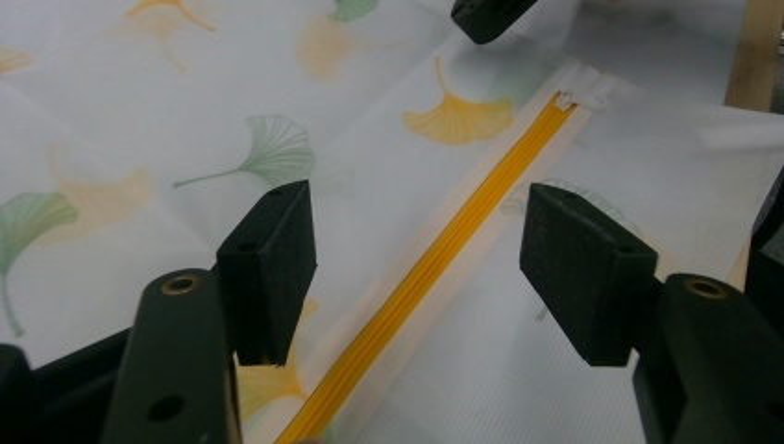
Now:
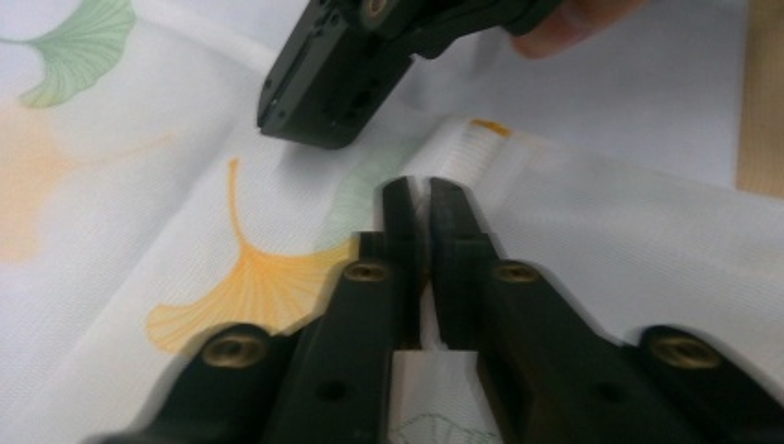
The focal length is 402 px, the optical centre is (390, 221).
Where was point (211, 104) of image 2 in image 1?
[428, 33]
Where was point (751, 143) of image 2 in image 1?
[733, 96]
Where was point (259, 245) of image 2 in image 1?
[455, 95]
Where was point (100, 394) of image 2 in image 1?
[374, 138]
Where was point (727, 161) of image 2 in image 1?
[717, 102]
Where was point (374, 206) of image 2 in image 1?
[517, 89]
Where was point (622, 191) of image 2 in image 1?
[654, 104]
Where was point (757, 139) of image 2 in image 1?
[736, 95]
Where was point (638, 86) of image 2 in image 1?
[669, 62]
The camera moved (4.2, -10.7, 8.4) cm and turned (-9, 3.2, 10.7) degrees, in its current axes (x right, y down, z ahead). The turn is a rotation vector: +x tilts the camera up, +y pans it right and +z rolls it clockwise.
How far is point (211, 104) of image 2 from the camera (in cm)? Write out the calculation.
Match in image 1: (428, 33)
Lens distortion: small
Without the rotation = (428, 33) rotated by (9, -3.2, -10.7) degrees = (363, -52)
Parallax in y = -52 - 104 = -156 px
Pixels from centre = -52 - 221 = -273 px
Depth = (focal length * move down - pixels from centre * move ahead) / parallax = (402 * (-10.7) - (-273) * 8.4) / (-156) = (-4301.4 - (-2293.2)) / (-156) = -2008.2 / (-156) = 12.9 cm
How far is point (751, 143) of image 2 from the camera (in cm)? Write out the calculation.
Match in image 1: (733, 96)
Lens distortion: small
Without the rotation = (733, 96) rotated by (9, -3.2, -10.7) degrees = (684, -33)
Parallax in y = -33 - 143 = -176 px
Pixels from centre = -33 - 221 = -254 px
Depth = (focal length * move down - pixels from centre * move ahead) / parallax = (402 * (-10.7) - (-254) * 8.4) / (-176) = (-4301.4 - (-2133.6)) / (-176) = -2167.8 / (-176) = 12.3 cm
